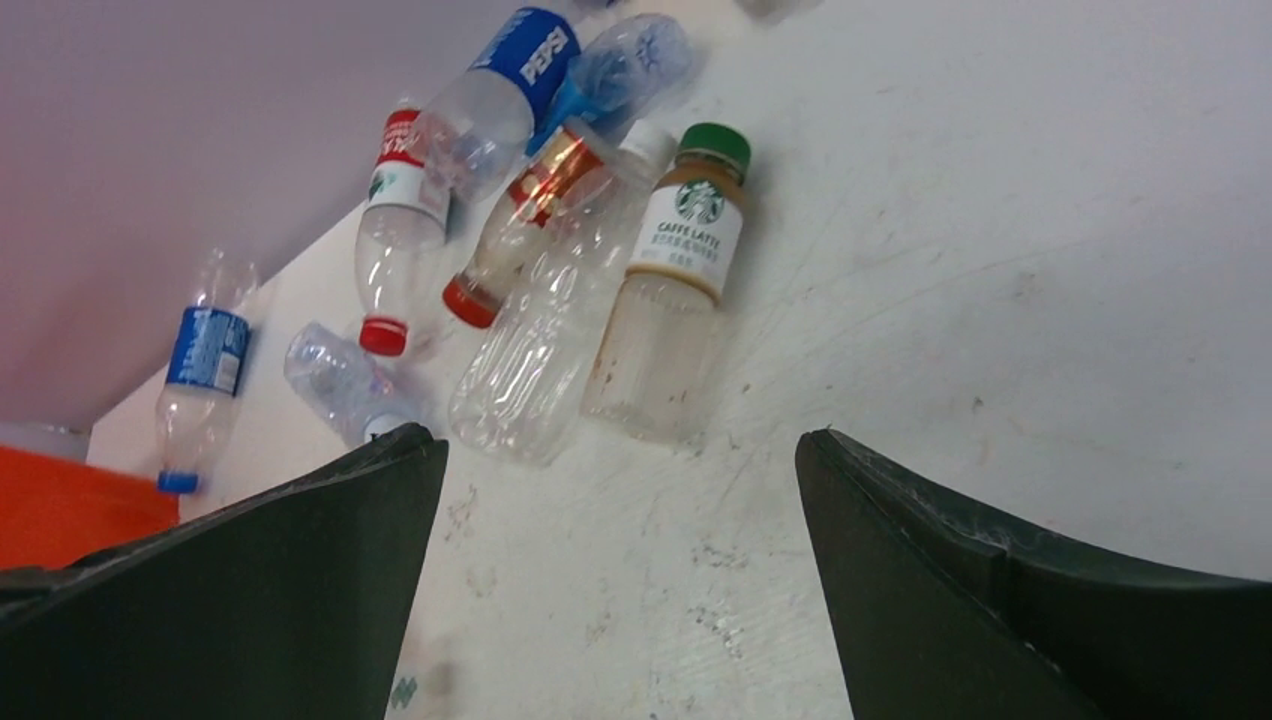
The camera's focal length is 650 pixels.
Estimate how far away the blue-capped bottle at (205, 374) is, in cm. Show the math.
Actual size ≈ 22.6 cm
Opposite edges: (172, 490), (238, 261)
Apparent size = √((238 - 172)² + (490 - 261)²) = 238 px
Depth = focal length × actual size / apparent size = 650 × 22.6 / 238 = 61.7 cm
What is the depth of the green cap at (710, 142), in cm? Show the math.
Actual size ≈ 3.8 cm
Opposite edges: (685, 133), (751, 158)
Apparent size = √((751 - 685)² + (158 - 133)²) = 71 px
Depth = focal length × actual size / apparent size = 650 × 3.8 / 71 = 34.8 cm
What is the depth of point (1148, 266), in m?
0.253
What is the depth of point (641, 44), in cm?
41.0
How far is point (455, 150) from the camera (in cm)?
41.5
